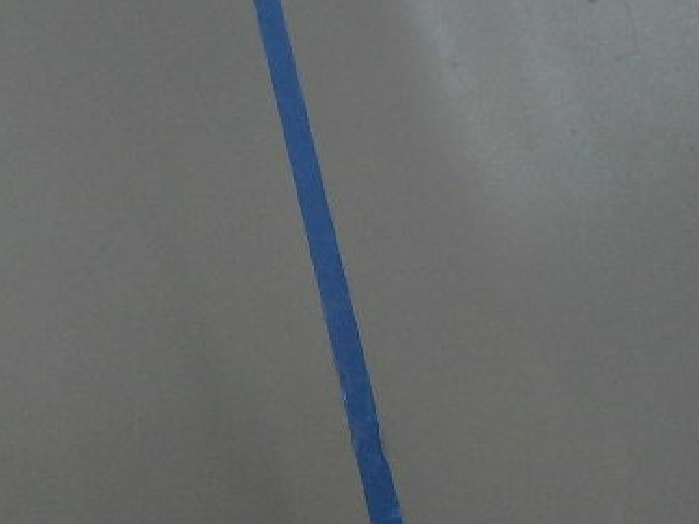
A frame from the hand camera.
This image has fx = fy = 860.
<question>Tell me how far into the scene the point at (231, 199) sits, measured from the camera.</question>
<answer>It's about 31.5 cm away.</answer>
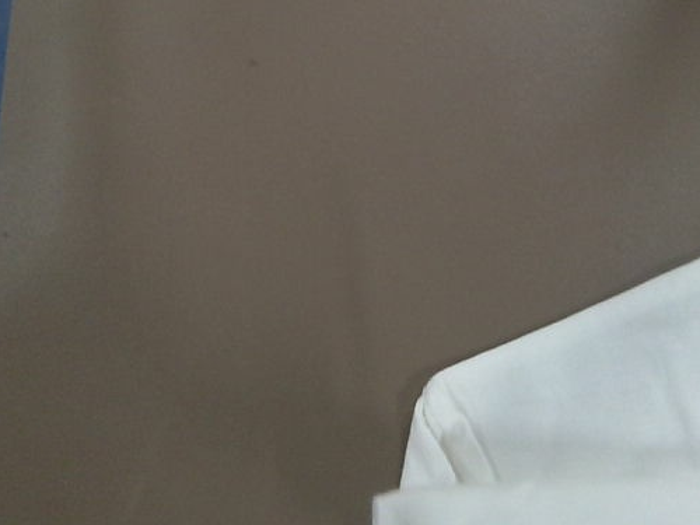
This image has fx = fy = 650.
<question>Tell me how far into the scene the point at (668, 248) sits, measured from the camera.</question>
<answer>It's about 26.0 cm away.</answer>
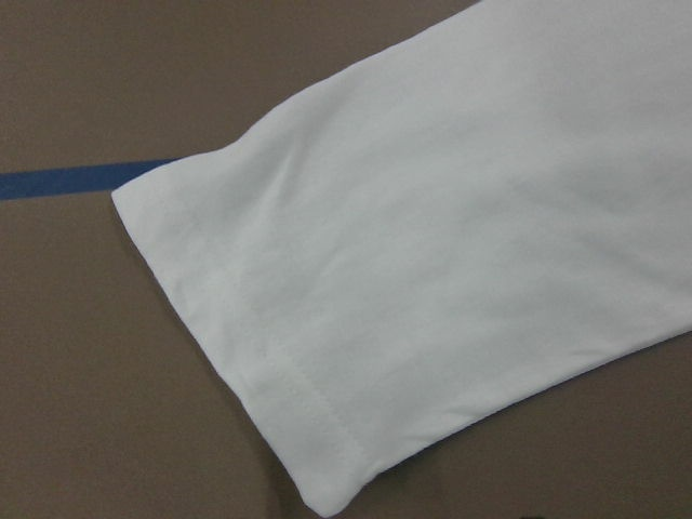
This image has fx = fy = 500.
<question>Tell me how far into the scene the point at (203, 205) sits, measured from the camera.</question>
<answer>It's about 18.0 cm away.</answer>
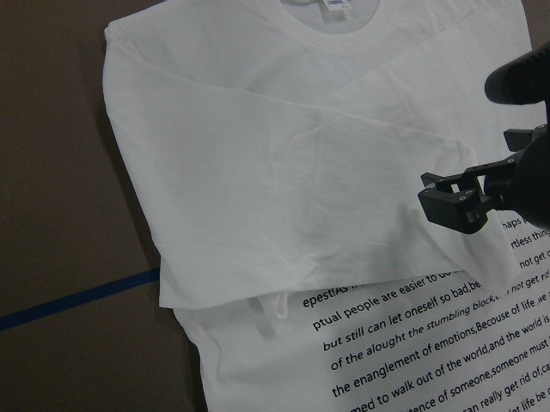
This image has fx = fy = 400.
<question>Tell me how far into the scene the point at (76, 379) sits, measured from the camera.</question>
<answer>It's about 30.7 cm away.</answer>
